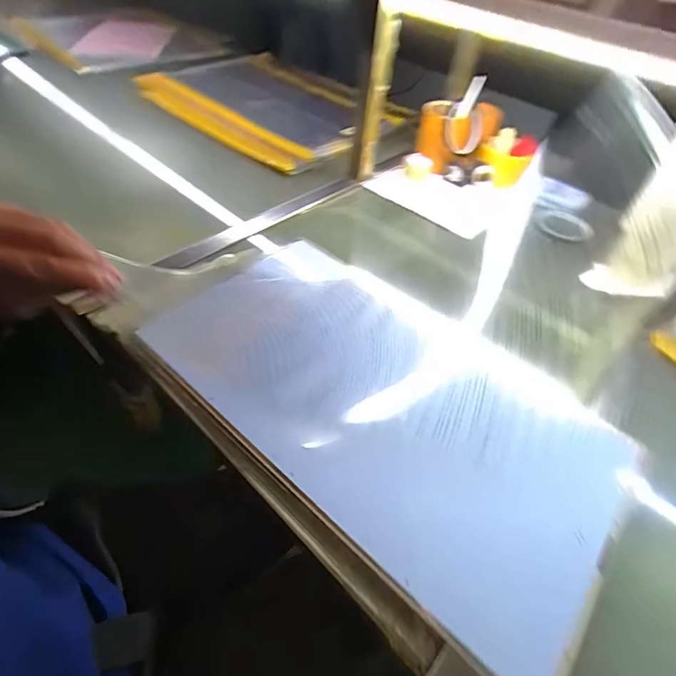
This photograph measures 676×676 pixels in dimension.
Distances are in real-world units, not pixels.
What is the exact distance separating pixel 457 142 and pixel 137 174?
3.616ft

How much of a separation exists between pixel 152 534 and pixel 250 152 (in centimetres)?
72.8

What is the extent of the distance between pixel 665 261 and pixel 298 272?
51.9 centimetres

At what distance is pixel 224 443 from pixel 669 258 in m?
0.637

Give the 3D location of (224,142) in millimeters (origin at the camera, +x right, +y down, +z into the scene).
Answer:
(-238, -411, 873)

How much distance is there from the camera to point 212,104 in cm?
93.8

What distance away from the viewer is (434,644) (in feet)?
0.950

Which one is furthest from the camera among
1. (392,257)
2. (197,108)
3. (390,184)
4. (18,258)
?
(197,108)

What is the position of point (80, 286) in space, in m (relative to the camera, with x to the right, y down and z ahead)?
(-0.181, -0.036, 0.290)

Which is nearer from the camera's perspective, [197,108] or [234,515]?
[234,515]

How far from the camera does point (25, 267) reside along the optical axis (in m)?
0.266

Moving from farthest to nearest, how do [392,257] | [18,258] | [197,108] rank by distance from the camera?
[197,108] → [392,257] → [18,258]

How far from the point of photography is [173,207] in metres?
1.264

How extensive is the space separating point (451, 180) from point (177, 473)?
66.3cm

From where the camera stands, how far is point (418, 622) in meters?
0.299

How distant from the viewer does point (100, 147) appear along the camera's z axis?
143.3cm

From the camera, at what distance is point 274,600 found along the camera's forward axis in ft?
1.793

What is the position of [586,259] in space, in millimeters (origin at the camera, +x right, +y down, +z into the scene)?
(386, -122, 643)

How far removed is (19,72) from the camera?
2.019 metres

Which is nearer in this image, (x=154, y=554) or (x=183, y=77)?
(x=154, y=554)

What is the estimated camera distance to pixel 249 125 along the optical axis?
2.879 ft

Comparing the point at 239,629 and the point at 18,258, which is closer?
the point at 18,258
